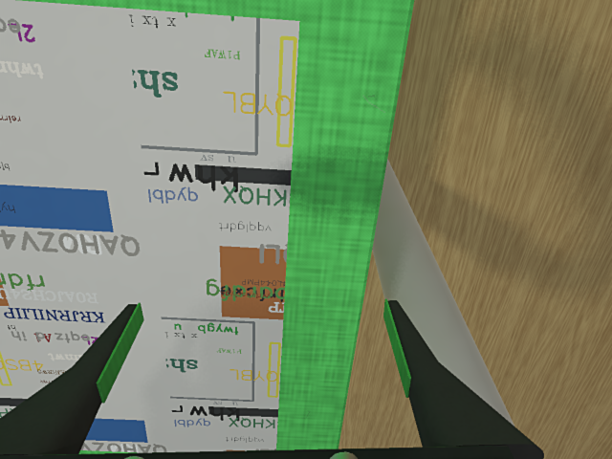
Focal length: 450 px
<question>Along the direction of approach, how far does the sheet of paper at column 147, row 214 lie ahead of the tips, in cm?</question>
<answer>Roughly 11.1 centimeters ahead of the tips.</answer>
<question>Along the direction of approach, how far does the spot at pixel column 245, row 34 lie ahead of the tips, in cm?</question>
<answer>Roughly 10.7 centimeters ahead of the tips.</answer>
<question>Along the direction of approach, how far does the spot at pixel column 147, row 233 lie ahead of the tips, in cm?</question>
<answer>Roughly 11.1 centimeters ahead of the tips.</answer>
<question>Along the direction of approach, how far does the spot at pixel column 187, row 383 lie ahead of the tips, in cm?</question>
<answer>Roughly 11.5 centimeters ahead of the tips.</answer>
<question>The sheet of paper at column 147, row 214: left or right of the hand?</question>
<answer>Easy: left.</answer>
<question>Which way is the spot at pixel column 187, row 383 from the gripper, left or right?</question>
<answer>Left, as far as I can tell.</answer>
